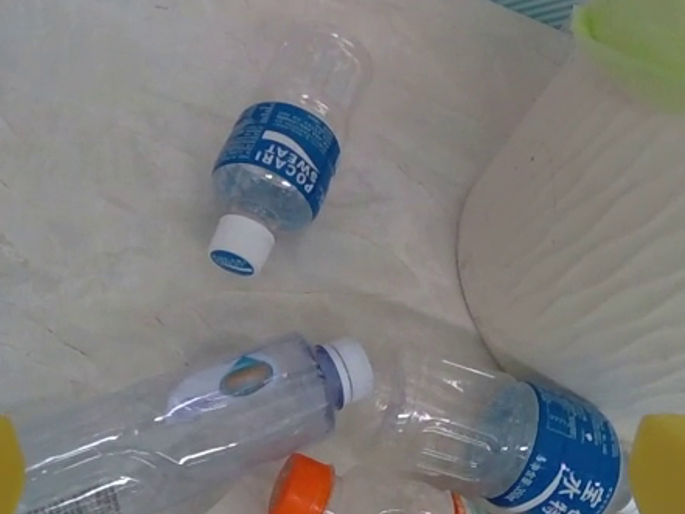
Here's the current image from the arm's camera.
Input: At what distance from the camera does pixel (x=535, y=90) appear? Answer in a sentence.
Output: The depth is 48.5cm.
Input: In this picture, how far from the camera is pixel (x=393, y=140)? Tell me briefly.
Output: Looks like 42.2cm.
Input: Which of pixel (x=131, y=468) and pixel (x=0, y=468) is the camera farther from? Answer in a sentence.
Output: I think pixel (x=131, y=468).
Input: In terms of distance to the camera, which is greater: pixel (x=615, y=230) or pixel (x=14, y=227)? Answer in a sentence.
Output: My answer is pixel (x=14, y=227).
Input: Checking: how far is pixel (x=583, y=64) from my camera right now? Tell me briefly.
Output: Around 26.9cm.
